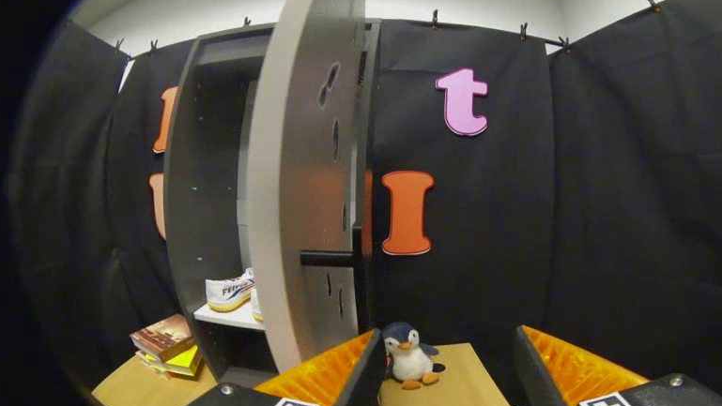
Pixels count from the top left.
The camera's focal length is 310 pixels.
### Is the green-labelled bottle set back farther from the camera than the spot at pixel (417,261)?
No green-labelled bottle in view.

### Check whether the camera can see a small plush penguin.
Yes.

